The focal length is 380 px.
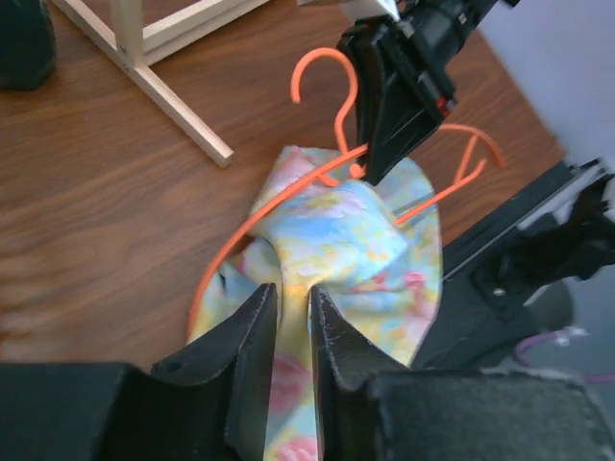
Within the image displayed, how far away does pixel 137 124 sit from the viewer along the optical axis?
1.208 feet

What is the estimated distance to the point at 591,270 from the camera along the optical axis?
1.295ft

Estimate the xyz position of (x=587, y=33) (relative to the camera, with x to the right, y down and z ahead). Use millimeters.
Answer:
(424, -310, 574)

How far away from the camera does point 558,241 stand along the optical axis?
1.365ft

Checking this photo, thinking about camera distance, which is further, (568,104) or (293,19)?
(568,104)

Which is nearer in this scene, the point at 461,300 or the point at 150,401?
the point at 150,401

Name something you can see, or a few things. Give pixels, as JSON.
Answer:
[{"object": "hanger", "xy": [353, 86]}, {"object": "skirt", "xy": [336, 241]}]

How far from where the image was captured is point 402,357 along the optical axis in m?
0.379

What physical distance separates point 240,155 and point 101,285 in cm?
18.4

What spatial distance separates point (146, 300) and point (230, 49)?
0.984 feet

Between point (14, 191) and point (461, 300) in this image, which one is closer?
point (14, 191)

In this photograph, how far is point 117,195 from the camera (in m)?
0.340

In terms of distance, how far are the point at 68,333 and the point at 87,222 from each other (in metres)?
0.094

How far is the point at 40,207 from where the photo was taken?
31.5 cm

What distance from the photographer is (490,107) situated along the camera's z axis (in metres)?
0.586

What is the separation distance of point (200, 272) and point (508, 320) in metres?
0.366

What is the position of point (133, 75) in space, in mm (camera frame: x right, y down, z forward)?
(-180, -158, 371)

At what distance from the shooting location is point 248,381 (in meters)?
0.077
